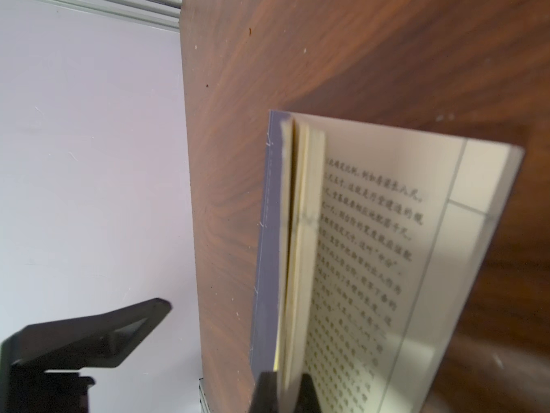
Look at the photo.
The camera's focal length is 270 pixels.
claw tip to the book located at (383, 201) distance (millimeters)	68
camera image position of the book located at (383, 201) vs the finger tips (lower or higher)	higher
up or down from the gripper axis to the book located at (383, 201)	up
